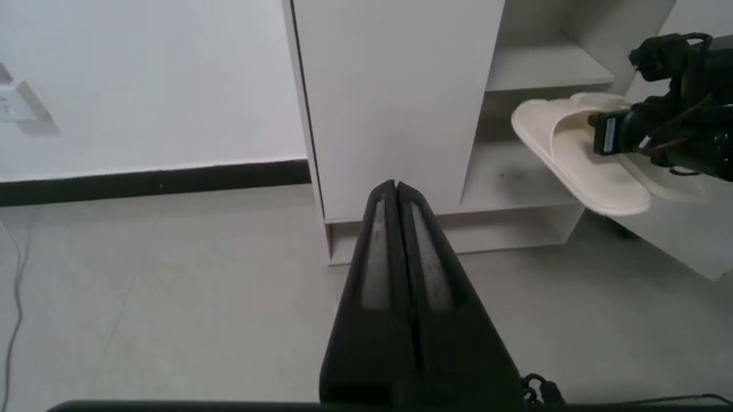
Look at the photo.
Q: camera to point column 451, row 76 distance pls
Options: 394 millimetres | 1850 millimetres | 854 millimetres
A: 394 millimetres
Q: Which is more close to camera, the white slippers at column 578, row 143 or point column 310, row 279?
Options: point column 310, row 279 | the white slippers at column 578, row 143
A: the white slippers at column 578, row 143
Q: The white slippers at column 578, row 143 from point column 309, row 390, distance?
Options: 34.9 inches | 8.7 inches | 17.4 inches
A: 17.4 inches
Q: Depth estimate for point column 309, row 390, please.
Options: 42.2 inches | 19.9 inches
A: 19.9 inches
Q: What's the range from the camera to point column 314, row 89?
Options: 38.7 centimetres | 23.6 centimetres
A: 38.7 centimetres
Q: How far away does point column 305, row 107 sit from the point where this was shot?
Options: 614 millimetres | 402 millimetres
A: 402 millimetres
